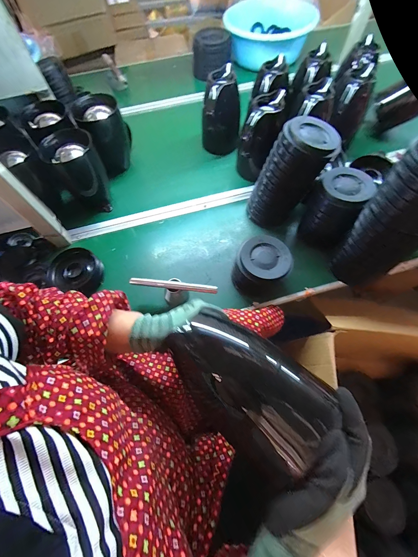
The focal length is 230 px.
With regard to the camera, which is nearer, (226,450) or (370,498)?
(226,450)

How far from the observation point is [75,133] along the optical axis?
0.587 meters

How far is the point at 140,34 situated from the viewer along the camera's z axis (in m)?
1.516

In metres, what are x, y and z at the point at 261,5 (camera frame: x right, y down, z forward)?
(0.233, -1.225, 1.028)

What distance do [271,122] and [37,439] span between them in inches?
30.90

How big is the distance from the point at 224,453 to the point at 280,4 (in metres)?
1.708

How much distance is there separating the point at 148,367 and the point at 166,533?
212 mm

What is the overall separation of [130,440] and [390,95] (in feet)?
3.722

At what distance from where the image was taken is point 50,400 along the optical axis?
0.720 feet

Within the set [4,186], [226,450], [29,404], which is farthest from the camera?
[4,186]

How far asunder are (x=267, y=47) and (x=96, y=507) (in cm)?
143.0

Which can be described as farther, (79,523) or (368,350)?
(368,350)

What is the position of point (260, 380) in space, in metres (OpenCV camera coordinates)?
(0.070, 0.140, 0.328)

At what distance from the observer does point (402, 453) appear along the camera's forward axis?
664 mm

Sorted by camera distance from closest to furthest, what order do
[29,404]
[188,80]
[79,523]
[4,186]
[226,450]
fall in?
[79,523]
[29,404]
[226,450]
[4,186]
[188,80]

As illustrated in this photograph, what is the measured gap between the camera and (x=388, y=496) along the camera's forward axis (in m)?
0.642

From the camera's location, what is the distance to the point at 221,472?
0.374 meters

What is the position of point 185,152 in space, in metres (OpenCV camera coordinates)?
(-0.084, -0.453, 0.823)

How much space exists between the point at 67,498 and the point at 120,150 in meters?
0.833

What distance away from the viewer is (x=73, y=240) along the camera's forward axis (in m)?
0.658

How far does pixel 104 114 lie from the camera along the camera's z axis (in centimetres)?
64.1

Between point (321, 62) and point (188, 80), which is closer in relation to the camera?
point (321, 62)

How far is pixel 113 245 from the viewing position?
0.652 meters
